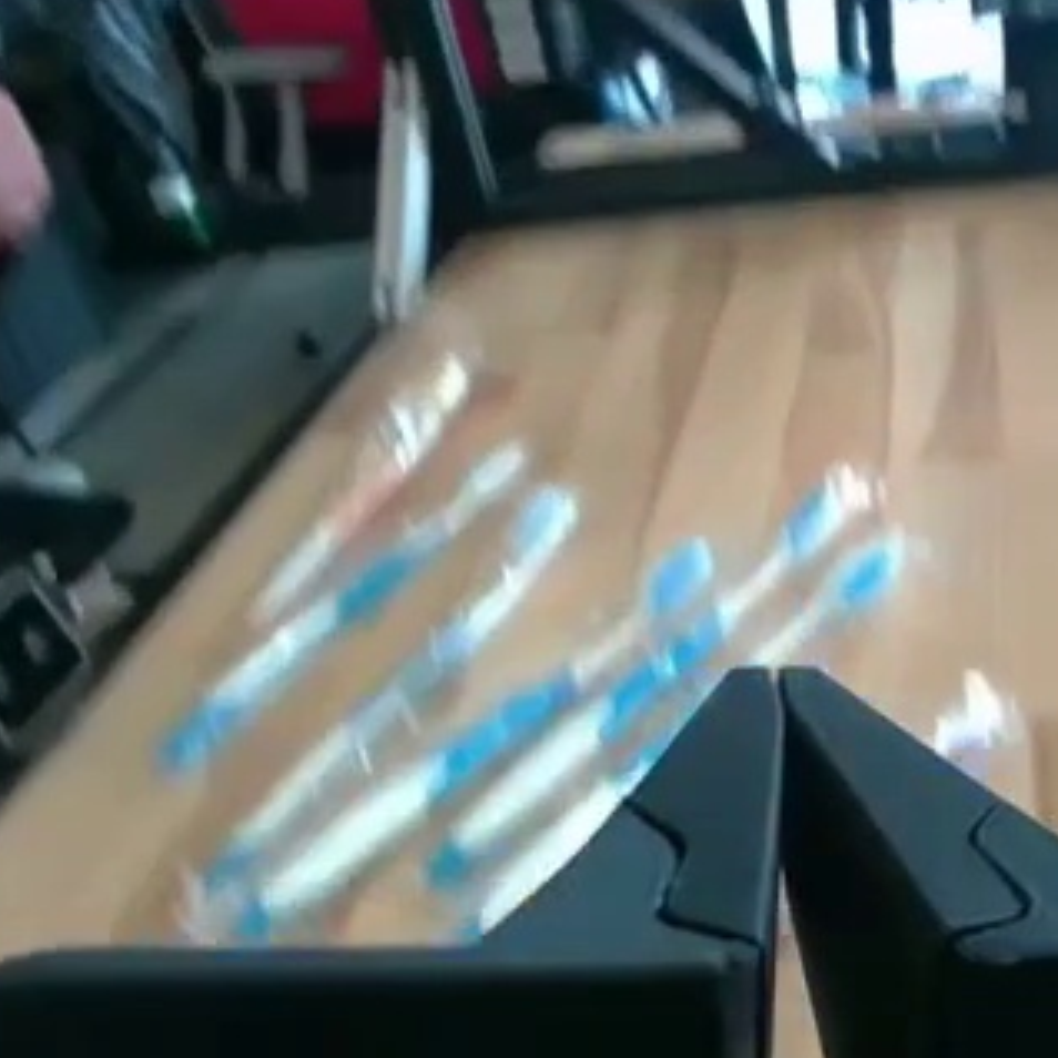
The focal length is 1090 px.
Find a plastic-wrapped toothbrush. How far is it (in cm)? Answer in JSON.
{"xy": [291, 647], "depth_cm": 37.9}
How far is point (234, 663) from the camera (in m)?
0.382
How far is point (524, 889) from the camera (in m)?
0.287
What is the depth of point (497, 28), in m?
1.680
